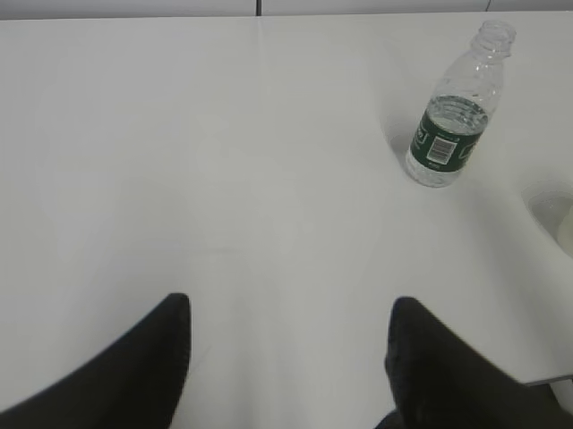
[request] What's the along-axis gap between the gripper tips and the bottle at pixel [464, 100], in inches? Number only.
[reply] 12.1
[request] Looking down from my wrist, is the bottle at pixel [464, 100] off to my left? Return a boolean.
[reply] False
